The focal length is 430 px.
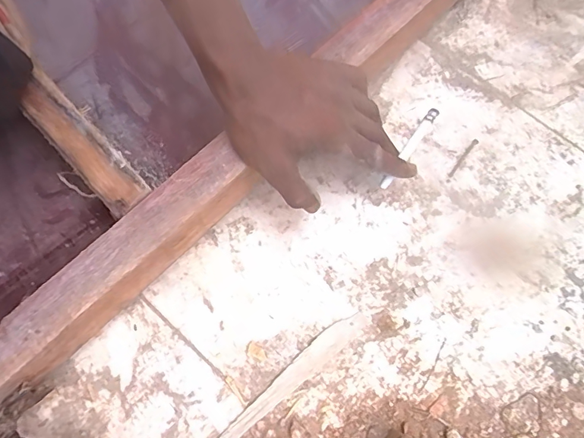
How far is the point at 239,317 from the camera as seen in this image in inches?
15.04

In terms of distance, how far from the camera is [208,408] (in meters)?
0.358

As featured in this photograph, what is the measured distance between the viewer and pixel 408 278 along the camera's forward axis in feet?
1.298

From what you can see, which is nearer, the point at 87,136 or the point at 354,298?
the point at 87,136

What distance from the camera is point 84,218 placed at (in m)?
0.386

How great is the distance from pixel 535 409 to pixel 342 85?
0.314 metres

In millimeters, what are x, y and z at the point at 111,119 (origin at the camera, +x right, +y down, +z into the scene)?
(-176, -97, 416)

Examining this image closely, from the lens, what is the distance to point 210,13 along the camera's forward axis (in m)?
0.289

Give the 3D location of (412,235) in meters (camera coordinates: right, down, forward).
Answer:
(0.114, 0.016, 0.410)

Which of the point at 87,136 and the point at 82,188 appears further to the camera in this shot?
the point at 82,188

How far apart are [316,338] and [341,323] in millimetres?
27

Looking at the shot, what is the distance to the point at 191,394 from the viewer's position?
0.361m

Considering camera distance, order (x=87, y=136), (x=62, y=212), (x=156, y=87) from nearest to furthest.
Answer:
(x=87, y=136) → (x=62, y=212) → (x=156, y=87)

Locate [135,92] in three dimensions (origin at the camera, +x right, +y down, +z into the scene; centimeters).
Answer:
(-15.6, -12.6, 42.5)

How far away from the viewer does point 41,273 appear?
36.8cm

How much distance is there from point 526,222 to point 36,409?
0.468m

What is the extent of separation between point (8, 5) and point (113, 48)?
101 millimetres

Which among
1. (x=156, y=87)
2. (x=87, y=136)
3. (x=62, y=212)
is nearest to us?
(x=87, y=136)

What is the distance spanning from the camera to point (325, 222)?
0.412 meters

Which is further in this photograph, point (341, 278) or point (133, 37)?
point (133, 37)

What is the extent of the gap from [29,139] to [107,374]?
234mm

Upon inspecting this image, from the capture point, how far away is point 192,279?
39.3cm

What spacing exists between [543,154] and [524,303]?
155mm
